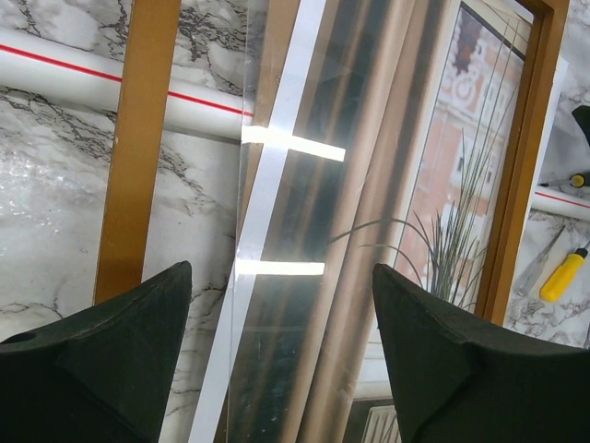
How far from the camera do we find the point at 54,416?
0.07m

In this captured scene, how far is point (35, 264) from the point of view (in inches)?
7.28

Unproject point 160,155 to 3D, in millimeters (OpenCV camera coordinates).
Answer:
(-81, -42, 213)

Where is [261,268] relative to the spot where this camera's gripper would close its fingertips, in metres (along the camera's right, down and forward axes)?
(-0.016, 0.007, 0.075)

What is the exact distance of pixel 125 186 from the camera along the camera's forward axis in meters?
0.17

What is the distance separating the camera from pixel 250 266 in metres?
0.22

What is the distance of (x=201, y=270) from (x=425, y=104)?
0.20m

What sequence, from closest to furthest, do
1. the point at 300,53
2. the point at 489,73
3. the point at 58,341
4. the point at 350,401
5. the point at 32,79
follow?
1. the point at 58,341
2. the point at 32,79
3. the point at 300,53
4. the point at 350,401
5. the point at 489,73

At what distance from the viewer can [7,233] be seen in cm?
17.9

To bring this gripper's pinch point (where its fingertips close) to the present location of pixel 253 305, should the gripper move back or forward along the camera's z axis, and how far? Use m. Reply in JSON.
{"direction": "forward", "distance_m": 0.076}

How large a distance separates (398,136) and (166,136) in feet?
0.53

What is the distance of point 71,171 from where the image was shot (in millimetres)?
191

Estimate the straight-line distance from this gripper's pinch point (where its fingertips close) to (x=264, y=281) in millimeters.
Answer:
80

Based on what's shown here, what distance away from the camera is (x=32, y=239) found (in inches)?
7.24

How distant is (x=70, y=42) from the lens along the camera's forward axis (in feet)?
0.62

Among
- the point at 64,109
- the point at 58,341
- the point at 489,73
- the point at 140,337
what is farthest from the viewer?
the point at 489,73

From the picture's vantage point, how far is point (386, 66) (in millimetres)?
251

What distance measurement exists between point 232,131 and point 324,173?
2.51 inches

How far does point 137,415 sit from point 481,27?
1.145 ft

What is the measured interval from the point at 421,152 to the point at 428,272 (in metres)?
0.10

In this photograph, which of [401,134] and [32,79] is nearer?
[32,79]

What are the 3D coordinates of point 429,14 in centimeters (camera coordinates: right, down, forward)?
(9.7, -15.6, 26.4)

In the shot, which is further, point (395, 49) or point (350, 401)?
point (350, 401)

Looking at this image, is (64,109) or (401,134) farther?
(401,134)

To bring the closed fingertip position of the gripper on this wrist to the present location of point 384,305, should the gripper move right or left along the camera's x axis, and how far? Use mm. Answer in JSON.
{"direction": "right", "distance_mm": 38}

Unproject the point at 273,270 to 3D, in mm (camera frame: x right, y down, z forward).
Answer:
(-16, 28, 228)

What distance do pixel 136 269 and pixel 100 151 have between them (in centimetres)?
7.4
